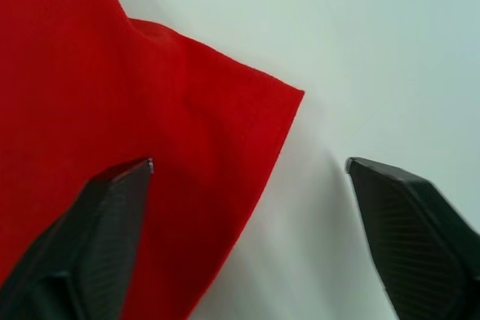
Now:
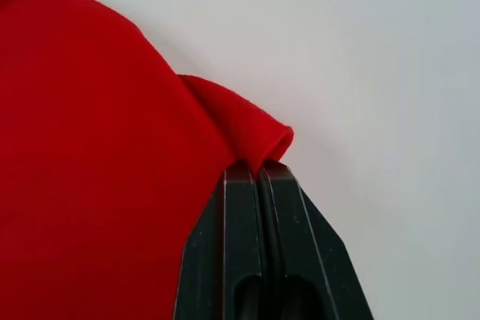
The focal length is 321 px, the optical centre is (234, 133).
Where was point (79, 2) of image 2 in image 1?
out of view
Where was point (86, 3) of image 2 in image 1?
out of view
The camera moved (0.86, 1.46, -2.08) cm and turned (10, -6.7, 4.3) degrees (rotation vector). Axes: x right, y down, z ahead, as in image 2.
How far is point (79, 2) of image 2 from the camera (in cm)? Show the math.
In image 1: out of view, so can't triangulate
Estimated depth ≈ 15.6 cm
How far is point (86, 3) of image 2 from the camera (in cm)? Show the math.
In image 1: out of view, so can't triangulate
Estimated depth ≈ 15.5 cm
